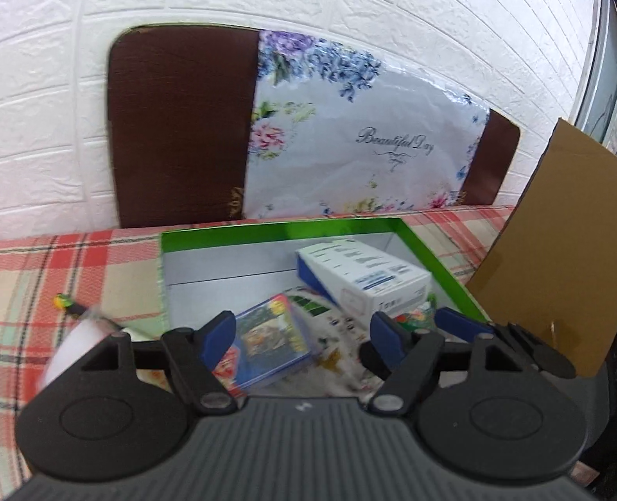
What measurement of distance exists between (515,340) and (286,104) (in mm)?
331

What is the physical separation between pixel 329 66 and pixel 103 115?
0.273 meters

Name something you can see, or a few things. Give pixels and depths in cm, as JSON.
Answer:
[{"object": "cardboard sheet", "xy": [551, 246], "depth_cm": 23.9}, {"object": "plaid tablecloth", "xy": [55, 270], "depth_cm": 23.8}, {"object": "floral bag", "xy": [348, 145], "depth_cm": 38.9}, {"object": "blue case", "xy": [269, 344], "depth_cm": 20.2}, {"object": "green box", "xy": [269, 230], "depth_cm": 27.8}]

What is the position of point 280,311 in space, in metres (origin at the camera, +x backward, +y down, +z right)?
(-0.216, 0.046, -0.021)

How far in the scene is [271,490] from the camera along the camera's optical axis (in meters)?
0.037

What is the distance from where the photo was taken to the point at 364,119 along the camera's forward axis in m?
0.372

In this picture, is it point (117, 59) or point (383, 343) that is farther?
point (117, 59)

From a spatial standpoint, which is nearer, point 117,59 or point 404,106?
point 117,59

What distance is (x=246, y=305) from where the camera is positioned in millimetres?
278

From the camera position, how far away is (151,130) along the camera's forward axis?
0.891 feet

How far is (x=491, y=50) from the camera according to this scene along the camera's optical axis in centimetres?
39.1

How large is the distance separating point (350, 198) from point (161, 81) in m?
0.327

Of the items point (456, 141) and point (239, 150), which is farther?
point (456, 141)

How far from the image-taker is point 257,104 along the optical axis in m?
0.298

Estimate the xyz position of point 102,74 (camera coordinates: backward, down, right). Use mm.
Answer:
(-212, -192, -222)

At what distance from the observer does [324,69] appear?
0.302m

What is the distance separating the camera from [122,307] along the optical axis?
0.238 meters

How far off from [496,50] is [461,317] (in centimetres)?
56.4
